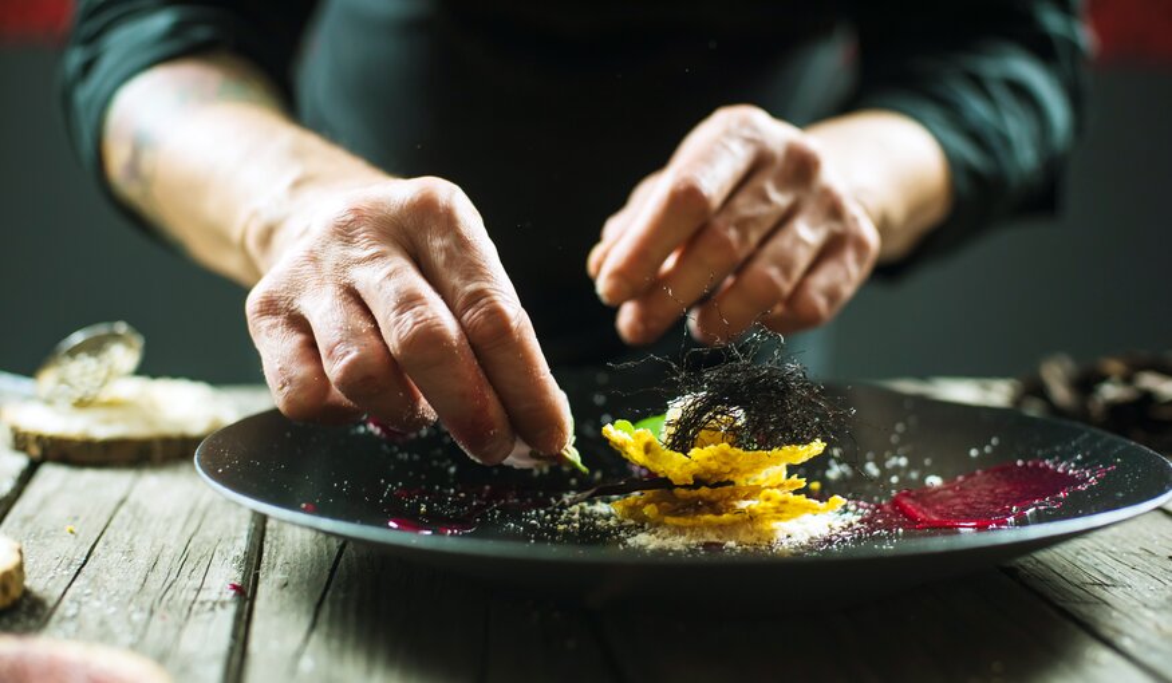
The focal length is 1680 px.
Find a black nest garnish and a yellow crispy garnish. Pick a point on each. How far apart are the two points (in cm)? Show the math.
Black nest garnish: pixel (750, 397), depth ~ 60.1 cm
Yellow crispy garnish: pixel (726, 469), depth ~ 58.2 cm
Gap in the image plane ~ 2.7 cm
Depth gap = 60.1 - 58.2 = 1.9 cm
Distance = sqrt(gap in the image plane**2 + depth gap**2) = sqrt(2.7**2 + 1.9**2) = 3.3 cm
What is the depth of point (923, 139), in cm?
88.9
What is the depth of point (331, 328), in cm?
56.6
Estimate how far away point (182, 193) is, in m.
0.79
